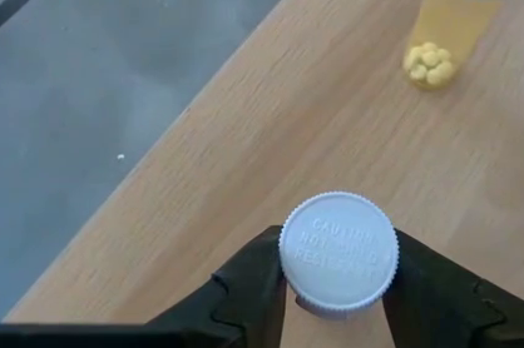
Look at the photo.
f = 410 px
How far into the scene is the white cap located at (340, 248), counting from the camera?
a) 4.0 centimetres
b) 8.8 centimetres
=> b) 8.8 centimetres
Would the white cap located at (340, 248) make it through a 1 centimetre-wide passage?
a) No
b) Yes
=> a) No
